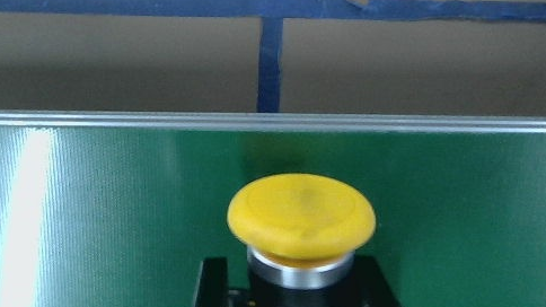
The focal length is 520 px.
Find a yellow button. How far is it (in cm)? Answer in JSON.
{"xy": [290, 216], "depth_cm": 14.3}
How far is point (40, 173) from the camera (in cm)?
17.1
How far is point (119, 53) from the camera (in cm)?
23.5
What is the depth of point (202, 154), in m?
0.170
